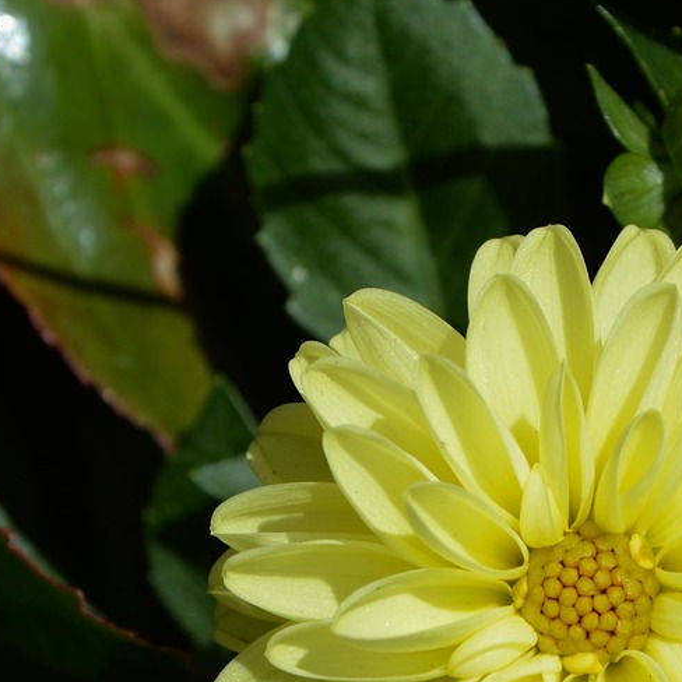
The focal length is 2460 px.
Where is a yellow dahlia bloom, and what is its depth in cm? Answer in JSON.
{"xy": [586, 604], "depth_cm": 25.1}
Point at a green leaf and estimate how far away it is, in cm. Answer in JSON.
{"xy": [394, 146], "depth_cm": 31.5}
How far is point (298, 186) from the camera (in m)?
0.314
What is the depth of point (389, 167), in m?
0.315
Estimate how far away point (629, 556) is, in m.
0.253
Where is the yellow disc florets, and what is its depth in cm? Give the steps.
Position in the image: (589, 598)
Edges: (563, 665), (614, 534)
Span in pixels = sqrt((614 - 563)^2 + (665 - 534)^2) = 141 px
Physical span: about 1.4 cm
Distance = focal length * physical span / span in pixels = 2460 * 1.4 / 141 = 24.4 cm
